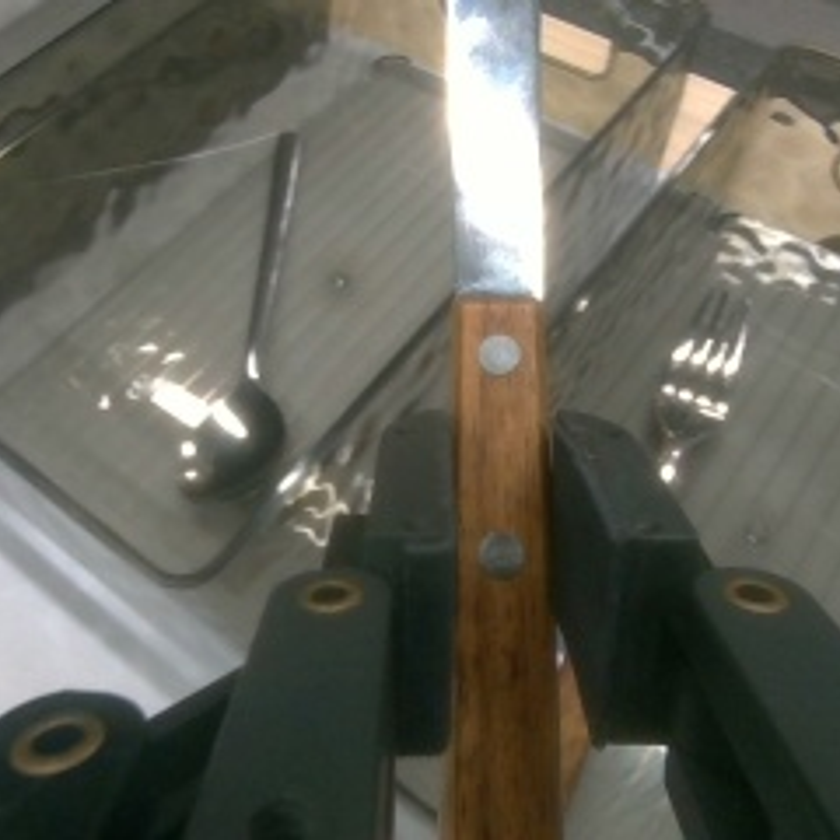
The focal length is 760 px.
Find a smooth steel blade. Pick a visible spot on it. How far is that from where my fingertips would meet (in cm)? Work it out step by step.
Where the fingertips would meet: at (492, 465), depth ≈ 11.2 cm
Smooth steel blade: at (491, 61), depth ≈ 10.3 cm
Ahead = object depth - fingertip depth = 10.3 - 11.2 = -0.9 cm
Right of the fingertips ≈ -0.1 cm
Down from the fingertips ≈ -5.5 cm
Total distance = √(ahead² + right² + down²) = √((-0.9)² + (-0.1)² + (-5.5)²) = 5.6 cm
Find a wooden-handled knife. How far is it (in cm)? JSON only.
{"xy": [502, 803], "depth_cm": 7.8}
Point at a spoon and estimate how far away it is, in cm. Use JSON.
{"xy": [229, 446], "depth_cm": 25.9}
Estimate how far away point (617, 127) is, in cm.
24.1
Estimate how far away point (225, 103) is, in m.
0.326
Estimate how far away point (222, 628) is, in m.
0.234
